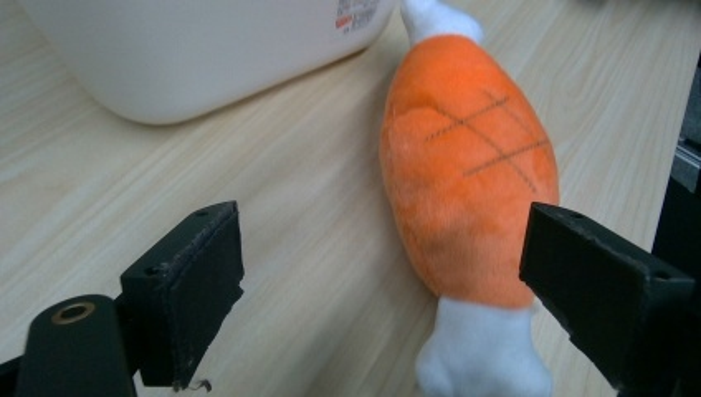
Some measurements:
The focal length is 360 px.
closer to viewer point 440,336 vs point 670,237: Point 440,336.
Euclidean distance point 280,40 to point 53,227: 12.3 cm.
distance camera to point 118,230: 14.8 cm.
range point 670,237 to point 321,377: 33.8 cm.
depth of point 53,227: 14.5 cm.
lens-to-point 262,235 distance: 15.7 cm.
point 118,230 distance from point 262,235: 5.9 cm.
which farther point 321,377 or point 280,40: Point 280,40.
